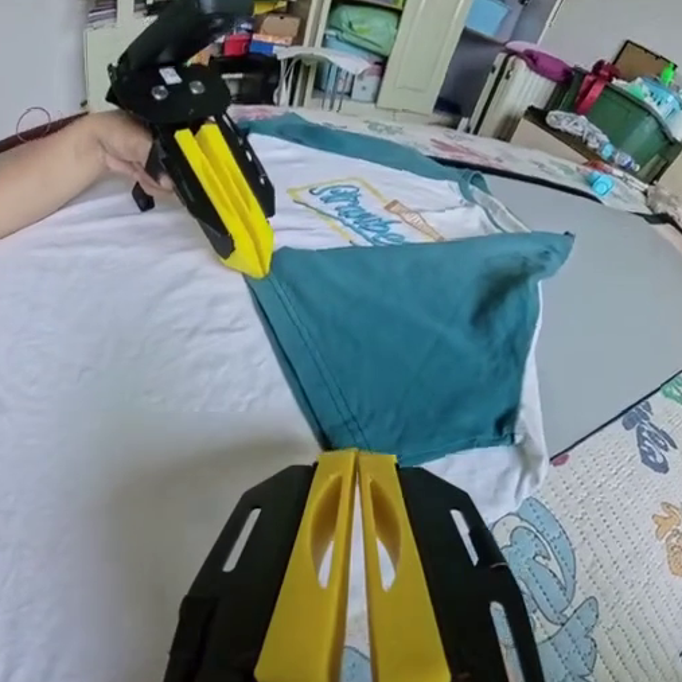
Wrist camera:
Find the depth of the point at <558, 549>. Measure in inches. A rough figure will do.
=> 9
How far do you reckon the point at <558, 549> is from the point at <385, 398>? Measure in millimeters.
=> 180
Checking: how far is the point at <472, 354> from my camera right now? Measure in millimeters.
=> 321
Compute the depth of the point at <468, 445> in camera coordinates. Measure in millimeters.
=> 258
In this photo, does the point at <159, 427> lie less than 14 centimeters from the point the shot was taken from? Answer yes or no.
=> No
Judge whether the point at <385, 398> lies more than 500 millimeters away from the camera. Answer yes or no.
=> No
